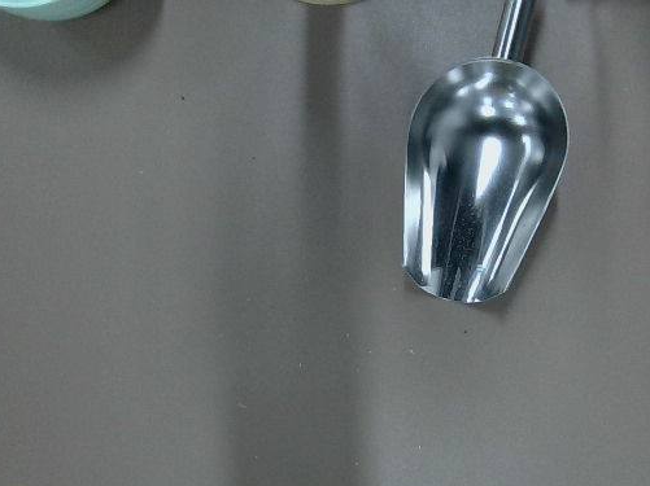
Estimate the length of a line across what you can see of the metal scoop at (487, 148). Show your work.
Real size ~ 15.7 cm
Edge pixels: (477, 300), (494, 46)
Size in pixels = sqrt((494 - 477)**2 + (300 - 46)**2) = 255 px
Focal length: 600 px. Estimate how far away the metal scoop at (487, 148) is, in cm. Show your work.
Depth = focal length * real size / size in pixels = 600 * 15.7 / 255 = 36.9 cm
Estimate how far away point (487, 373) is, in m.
0.396
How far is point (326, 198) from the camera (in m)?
0.406
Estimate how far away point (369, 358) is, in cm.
40.0
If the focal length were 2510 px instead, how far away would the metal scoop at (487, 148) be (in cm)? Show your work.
Depth = focal length * real size / size in pixels = 2510 * 15.7 / 255 = 154.5 cm
